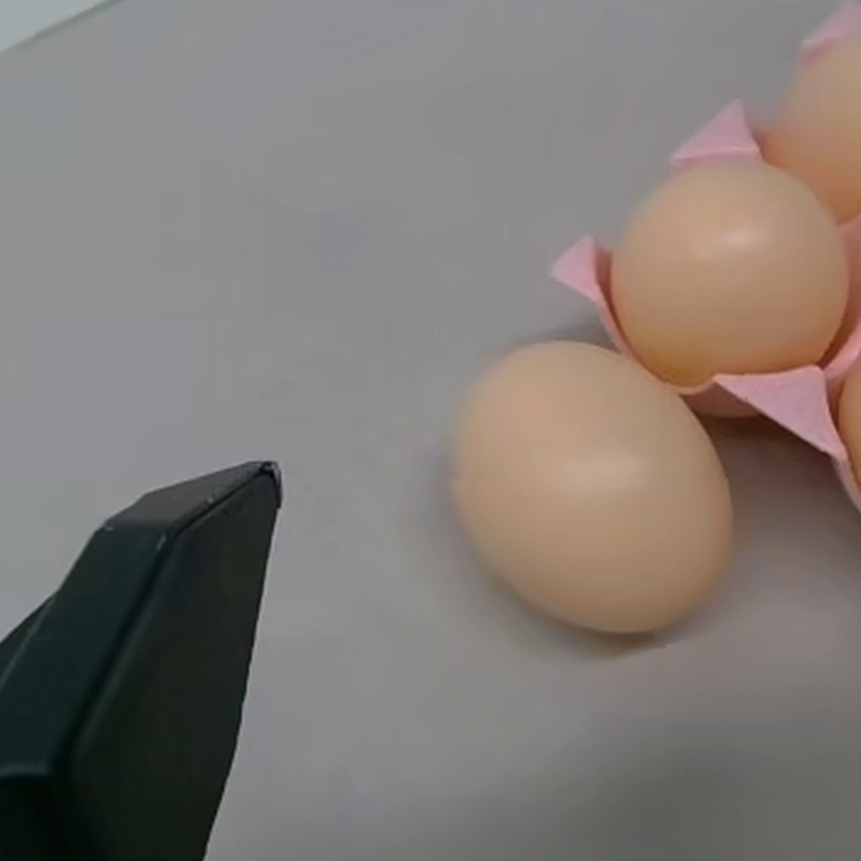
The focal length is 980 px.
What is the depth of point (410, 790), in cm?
13.7
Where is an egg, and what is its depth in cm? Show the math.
Position in the image: (593, 502)
Endpoints: (472, 394), (712, 587)
Apparent size = sqrt((712 - 472)^2 + (587 - 394)^2) = 308 px
Physical size ≈ 4.4 cm
Distance = focal length * physical size / apparent size = 980 * 4.4 / 308 = 14.0 cm
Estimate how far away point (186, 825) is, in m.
0.075
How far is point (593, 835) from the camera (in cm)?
13.3
